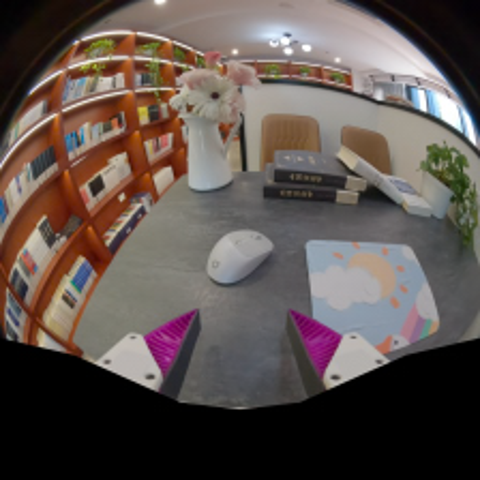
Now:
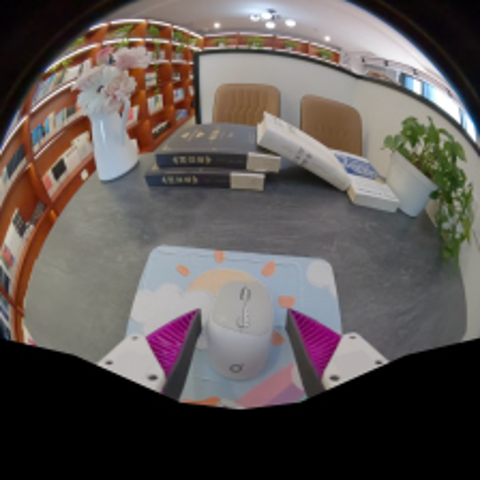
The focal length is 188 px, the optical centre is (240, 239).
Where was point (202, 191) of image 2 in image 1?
[316, 203]
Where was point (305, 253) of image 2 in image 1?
[397, 242]
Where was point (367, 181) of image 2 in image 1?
[411, 196]
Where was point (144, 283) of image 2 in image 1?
[312, 268]
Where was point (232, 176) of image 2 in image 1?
[338, 193]
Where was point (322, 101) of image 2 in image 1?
[357, 131]
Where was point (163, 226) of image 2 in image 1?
[302, 227]
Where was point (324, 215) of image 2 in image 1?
[396, 220]
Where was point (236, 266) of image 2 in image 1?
[368, 251]
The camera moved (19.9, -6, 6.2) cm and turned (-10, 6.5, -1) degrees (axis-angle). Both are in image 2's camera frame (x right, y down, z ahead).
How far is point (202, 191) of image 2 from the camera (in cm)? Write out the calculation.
Match in image 1: (316, 203)
Lens distortion: too large to triangulate
Depth by eye: about 33.3 cm
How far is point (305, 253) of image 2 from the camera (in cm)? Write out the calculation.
Match in image 1: (397, 242)
Lens distortion: too large to triangulate
Depth by eye: about 25.3 cm
